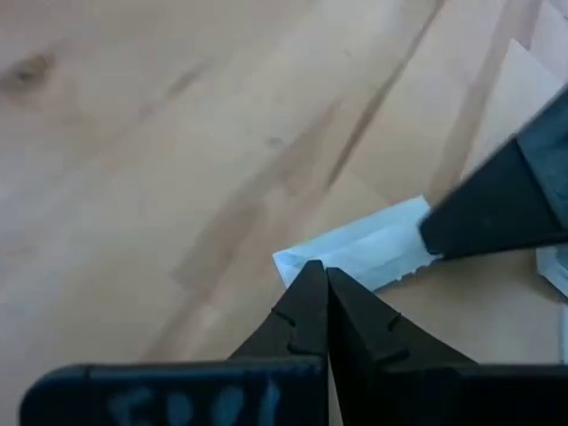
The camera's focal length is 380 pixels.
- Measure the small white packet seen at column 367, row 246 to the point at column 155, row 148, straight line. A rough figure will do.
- ~6 cm
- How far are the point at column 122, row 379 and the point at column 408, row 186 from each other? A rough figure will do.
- ~11 cm
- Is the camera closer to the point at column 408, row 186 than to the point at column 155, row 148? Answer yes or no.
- no
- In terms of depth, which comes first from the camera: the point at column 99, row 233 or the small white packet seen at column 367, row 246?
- the point at column 99, row 233
